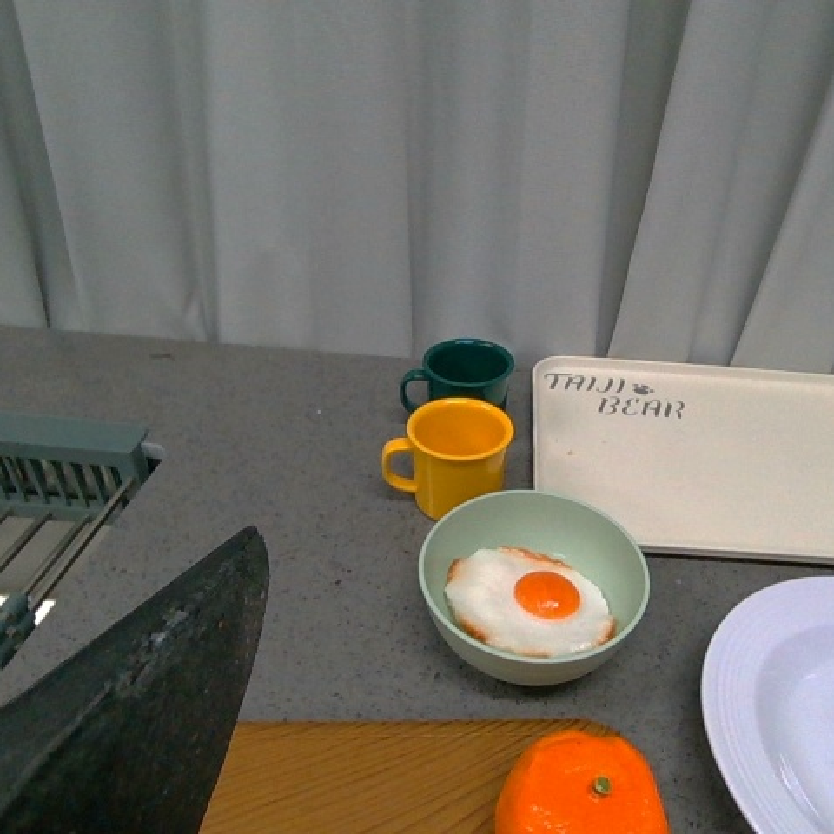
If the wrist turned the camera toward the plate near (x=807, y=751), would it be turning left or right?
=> Right
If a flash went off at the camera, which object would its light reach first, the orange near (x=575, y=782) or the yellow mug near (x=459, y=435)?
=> The orange
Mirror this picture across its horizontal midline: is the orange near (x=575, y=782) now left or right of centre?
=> Right
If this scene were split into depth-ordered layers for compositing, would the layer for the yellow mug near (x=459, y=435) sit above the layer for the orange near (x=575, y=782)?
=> No
